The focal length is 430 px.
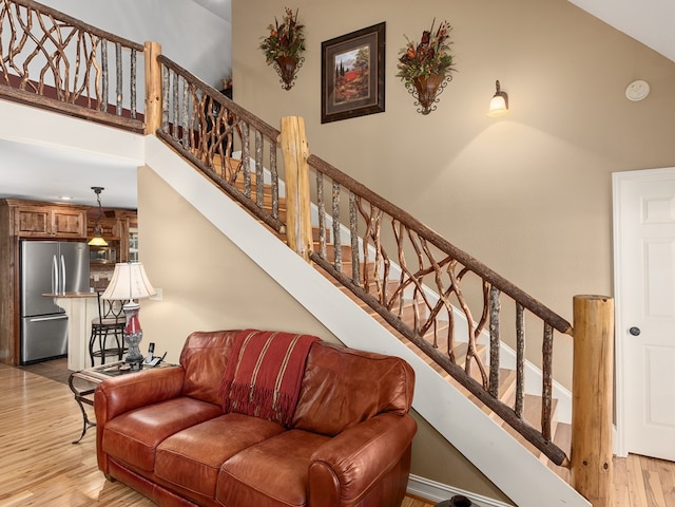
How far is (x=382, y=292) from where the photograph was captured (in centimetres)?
263

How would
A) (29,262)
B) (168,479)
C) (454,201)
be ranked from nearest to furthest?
(168,479), (454,201), (29,262)

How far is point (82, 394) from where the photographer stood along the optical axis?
10.3 feet

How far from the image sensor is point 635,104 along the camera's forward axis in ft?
9.75

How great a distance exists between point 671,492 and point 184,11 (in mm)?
7471

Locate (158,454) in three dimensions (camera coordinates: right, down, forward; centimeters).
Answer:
(-96, 108, 230)

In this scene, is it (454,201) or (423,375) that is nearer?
(423,375)

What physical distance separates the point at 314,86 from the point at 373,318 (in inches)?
114

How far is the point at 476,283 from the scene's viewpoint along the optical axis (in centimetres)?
358

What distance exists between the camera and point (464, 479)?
238 centimetres

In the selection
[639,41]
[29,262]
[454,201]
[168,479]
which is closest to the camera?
[168,479]

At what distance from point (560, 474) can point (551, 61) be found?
2.81 meters

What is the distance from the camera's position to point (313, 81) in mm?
4508

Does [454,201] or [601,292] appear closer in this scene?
[601,292]

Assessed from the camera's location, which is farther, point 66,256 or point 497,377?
point 66,256

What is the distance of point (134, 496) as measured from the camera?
2551 mm

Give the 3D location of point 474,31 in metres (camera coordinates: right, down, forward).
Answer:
(1.13, -1.83, 3.55)

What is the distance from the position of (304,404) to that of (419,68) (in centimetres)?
284

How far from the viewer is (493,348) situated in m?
2.24

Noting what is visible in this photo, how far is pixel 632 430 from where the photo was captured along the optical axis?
3018 millimetres

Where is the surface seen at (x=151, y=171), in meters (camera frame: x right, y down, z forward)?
(-1.65, -0.72, 3.80)

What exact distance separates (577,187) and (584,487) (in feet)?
6.72

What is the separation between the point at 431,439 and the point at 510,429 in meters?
0.44
